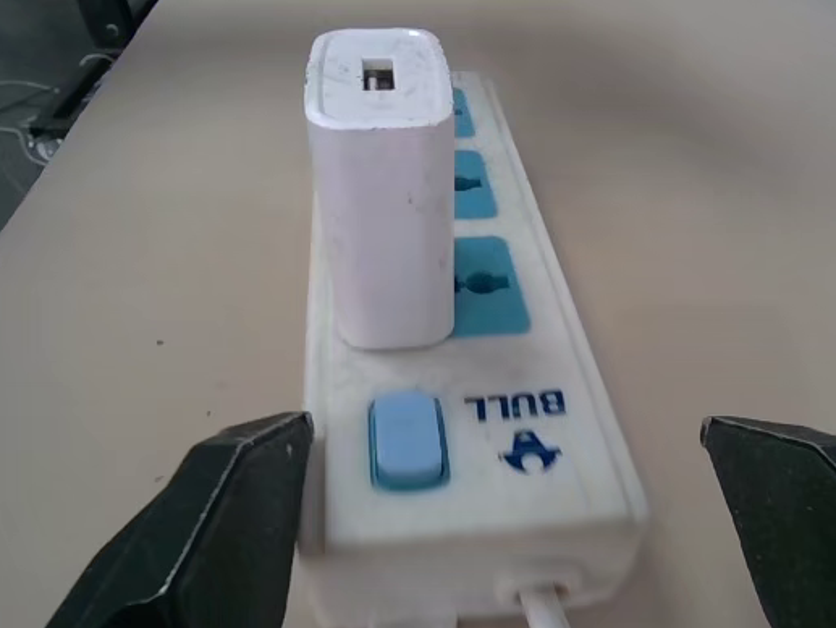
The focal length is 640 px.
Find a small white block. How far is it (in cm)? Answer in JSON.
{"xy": [380, 186], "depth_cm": 10.0}
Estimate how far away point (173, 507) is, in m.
0.07
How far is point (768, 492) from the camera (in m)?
0.09
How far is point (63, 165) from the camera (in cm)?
23.9
